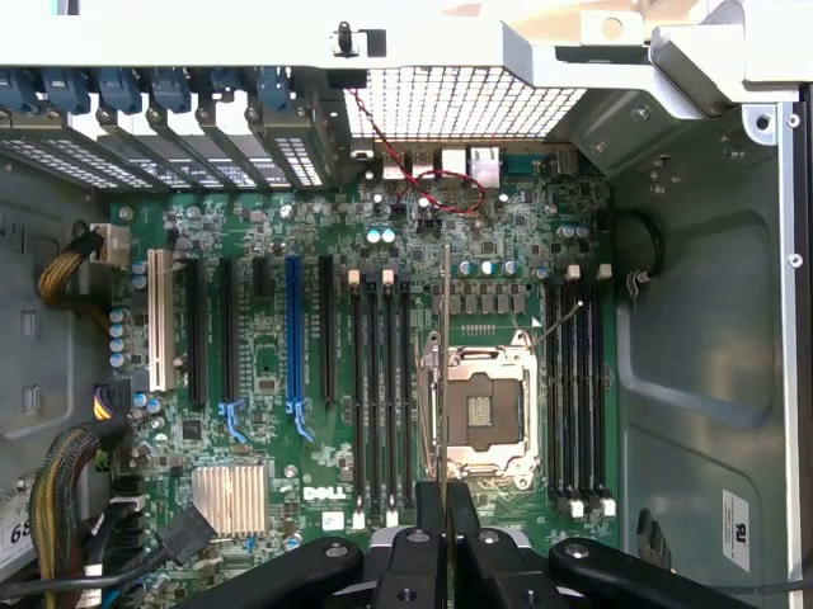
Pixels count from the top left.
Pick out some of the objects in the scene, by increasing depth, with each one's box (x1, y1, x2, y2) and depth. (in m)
blue plastic latch: [98, 67, 142, 114], 0.195 m
blue plastic latch: [42, 67, 91, 114], 0.196 m
blue plastic latch: [151, 67, 192, 114], 0.197 m
blue plastic latch: [258, 67, 291, 112], 0.198 m
blue plastic latch: [210, 67, 240, 91], 0.203 m
white expansion slot: [147, 250, 175, 391], 0.304 m
black RAM slot: [366, 272, 381, 515], 0.306 m
black RAM slot: [220, 259, 240, 402], 0.312 m
blue expansion slot: [286, 256, 314, 442], 0.313 m
black RAM slot: [399, 274, 413, 508], 0.314 m
black RAM slot: [185, 259, 208, 407], 0.315 m
black RAM slot: [319, 255, 337, 405], 0.316 m
green computer motherboard: [112, 166, 619, 606], 0.321 m
black RAM slot: [351, 287, 366, 505], 0.322 m
black RAM slot: [384, 285, 398, 502], 0.322 m
black RAM slot: [542, 284, 563, 500], 0.326 m
black RAM slot: [575, 285, 592, 496], 0.327 m
black RAM slot: [591, 287, 606, 495], 0.327 m

